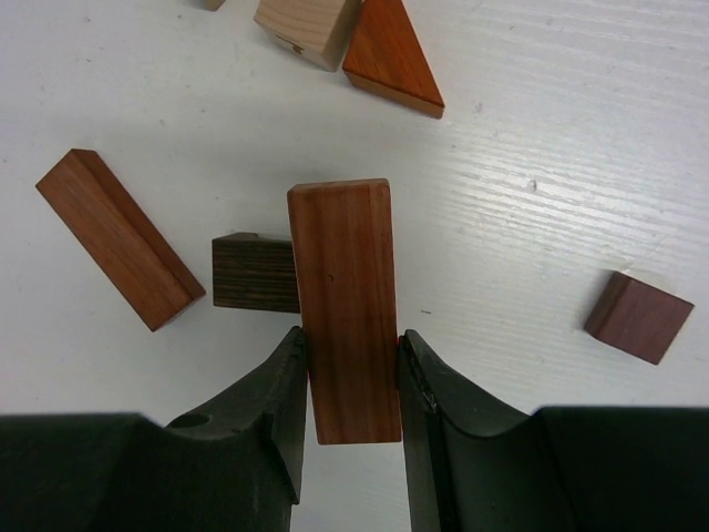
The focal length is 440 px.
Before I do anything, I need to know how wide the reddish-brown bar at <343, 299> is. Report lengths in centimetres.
From the image, the width of the reddish-brown bar at <343, 299> is estimated at 2.9 centimeters.
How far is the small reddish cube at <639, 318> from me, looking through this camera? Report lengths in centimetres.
In camera coordinates, the small reddish cube at <639, 318> has a depth of 17.8 centimeters.
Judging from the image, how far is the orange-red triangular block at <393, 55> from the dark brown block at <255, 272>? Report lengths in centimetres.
The distance separating the orange-red triangular block at <393, 55> and the dark brown block at <255, 272> is roughly 9.9 centimeters.
